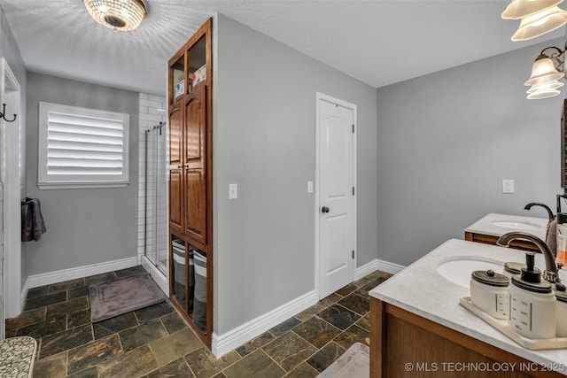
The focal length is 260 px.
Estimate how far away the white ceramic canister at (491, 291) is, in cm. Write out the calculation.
Endpoints: (490, 269), (490, 316)
Real size ≈ 14.3 cm
Apparent size = 316 - 269 = 47 px
Distance from the camera = focal length · real size / apparent size = 260 · 14.3 / 47 = 79.1 cm
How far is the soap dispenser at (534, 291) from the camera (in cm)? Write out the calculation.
Endpoints: (531, 253), (532, 339)
Real size ≈ 22.1 cm
Apparent size = √((532 - 531)² + (339 - 253)²) = 86 px
Distance from the camera = focal length · real size / apparent size = 260 · 22.1 / 86 = 66.8 cm
